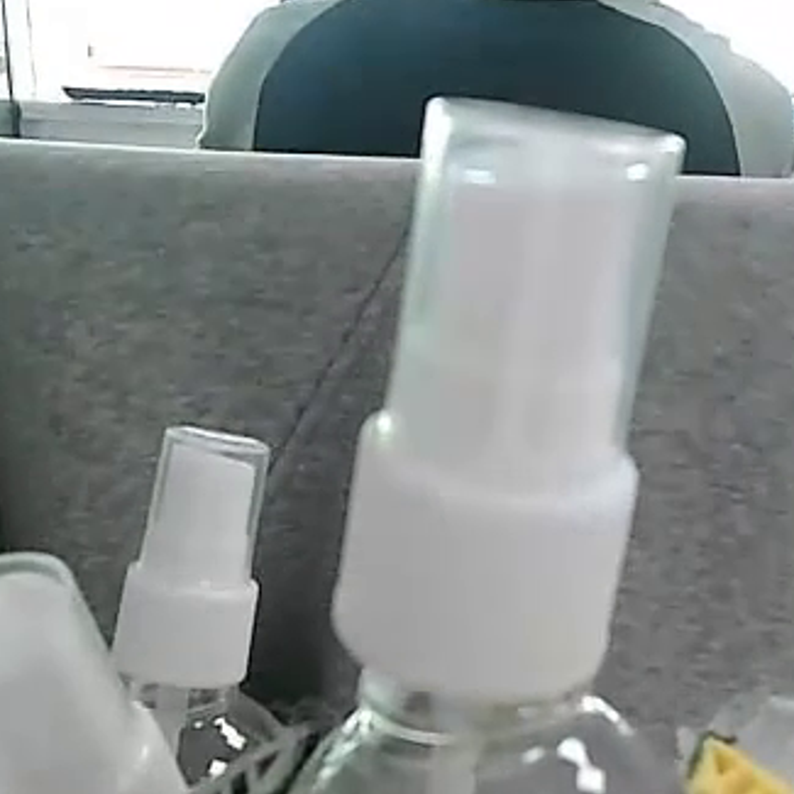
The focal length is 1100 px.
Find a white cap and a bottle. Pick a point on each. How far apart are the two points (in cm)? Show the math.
White cap: at (492, 509), depth ≈ 8.3 cm
Bottle: at (74, 765), depth ≈ 13.0 cm
Offset across the image ≈ 5.5 cm
Depth offset = 13.0 − 8.3 = 4.7 cm
Straight-line distance = √(offset across the image² + depth offset²) = √(5.5² + 4.7²) = 7.2 cm
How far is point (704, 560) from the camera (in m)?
0.355
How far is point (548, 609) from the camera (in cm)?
8.7
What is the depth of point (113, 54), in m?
2.111
